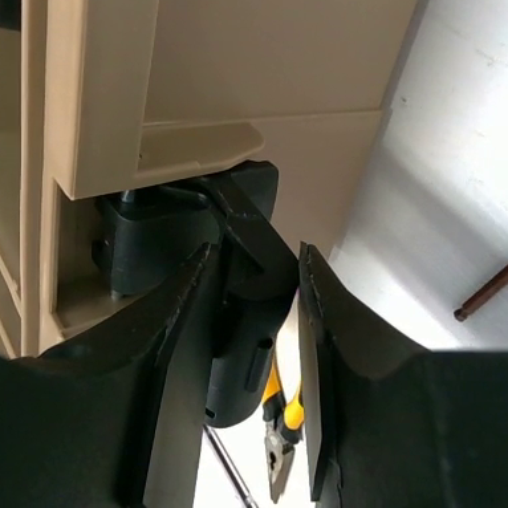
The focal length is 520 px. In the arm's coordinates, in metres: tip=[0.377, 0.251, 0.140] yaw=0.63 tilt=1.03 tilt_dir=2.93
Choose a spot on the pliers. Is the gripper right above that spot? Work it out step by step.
Pliers: pixel (284, 418)
Where the gripper would land: (479, 199)
Gap right in the image ≈ -0.124 m
Gap up in the image ≈ -0.170 m
Image right, in the arm's axes = (cos(yaw), sin(yaw)) = (cos(0.63), sin(0.63)) = (0.808, 0.589)
Image up, in the arm's axes = (-sin(yaw), cos(yaw)) = (-0.589, 0.808)
Move = gap right × image right + gap up × image up = -0.124 × (0.808, 0.589) + (-0.170) × (-0.589, 0.808) = (0.000, -0.210) m
Target = tip + move = (0.377, 0.251) + (0.000, -0.210) = (0.377, 0.041) m
Distance to move = √(0.000² + (-0.210)²) = 0.210 m
Lined up (within 0.02 m)? 0.210 ≥ 0.02, so no
